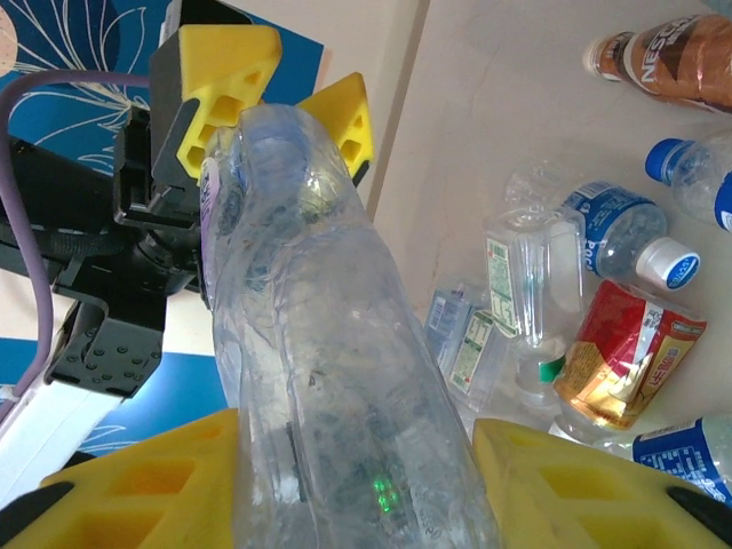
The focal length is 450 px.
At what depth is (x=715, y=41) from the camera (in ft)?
0.856

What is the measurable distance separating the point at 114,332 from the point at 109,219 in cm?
7.2

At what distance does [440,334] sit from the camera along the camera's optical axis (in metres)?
0.446

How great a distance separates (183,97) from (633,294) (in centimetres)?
27.7

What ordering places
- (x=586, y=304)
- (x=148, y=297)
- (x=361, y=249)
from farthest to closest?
(x=586, y=304), (x=148, y=297), (x=361, y=249)

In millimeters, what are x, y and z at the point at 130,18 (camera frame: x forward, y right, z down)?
(600, -314, -345)

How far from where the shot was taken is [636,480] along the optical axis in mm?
65

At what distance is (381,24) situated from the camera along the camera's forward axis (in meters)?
0.751

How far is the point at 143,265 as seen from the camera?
27.0cm

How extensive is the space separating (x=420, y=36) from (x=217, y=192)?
71.0cm

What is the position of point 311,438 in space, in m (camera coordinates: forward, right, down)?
(0.077, -0.009, 0.028)

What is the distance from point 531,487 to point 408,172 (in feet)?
2.084

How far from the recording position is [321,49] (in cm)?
71.7

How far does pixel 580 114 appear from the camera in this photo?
0.412 m

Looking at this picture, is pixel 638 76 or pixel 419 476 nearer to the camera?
pixel 419 476

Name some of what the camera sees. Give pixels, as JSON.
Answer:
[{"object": "clear bottle", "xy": [332, 376]}]

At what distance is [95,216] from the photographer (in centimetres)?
24.8

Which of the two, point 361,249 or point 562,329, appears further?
point 562,329
